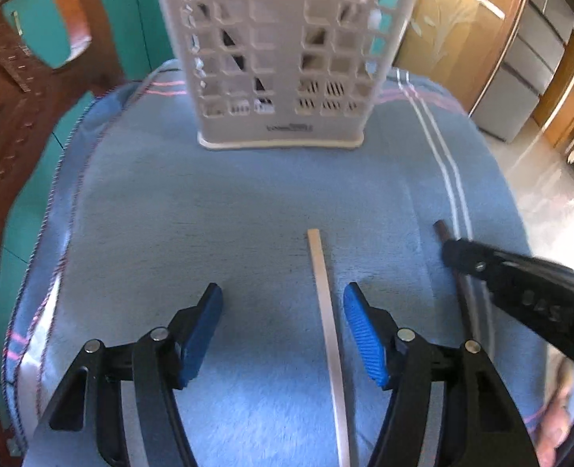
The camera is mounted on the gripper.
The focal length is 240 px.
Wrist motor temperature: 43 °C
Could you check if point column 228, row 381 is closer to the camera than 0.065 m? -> No
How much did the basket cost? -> Can't tell from the photo.
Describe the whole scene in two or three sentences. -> A pale, perforated basket stands on a blue cloth with light stripes, and a thin pale stick lies in front of it. Black gripper fingers reach in from the bottom, and another black gripper at the right is by a dark stick. Part of a hand shows at the right edge, and there is carved dark wood at the upper left.
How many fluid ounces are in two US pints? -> 32 US fluid ounces
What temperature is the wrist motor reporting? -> 43 °C
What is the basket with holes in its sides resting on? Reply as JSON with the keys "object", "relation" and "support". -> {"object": "basket with holes", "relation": "on", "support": "blue cloth"}
